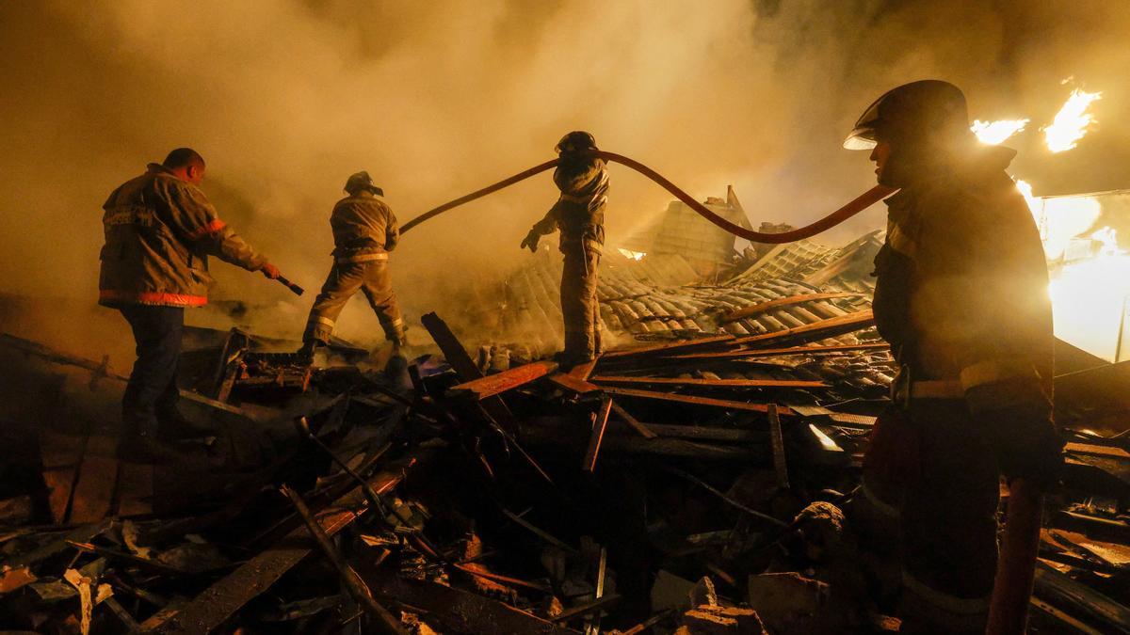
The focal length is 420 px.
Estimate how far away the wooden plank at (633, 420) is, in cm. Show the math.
Opposite edges: (611, 404), (654, 438)
Actual size ≈ 42.9 cm
Apparent size = √((654 − 611)² + (438 − 404)²) = 55 px
Depth = focal length × actual size ÷ apparent size = 420 × 42.9 ÷ 55 = 327.6 cm
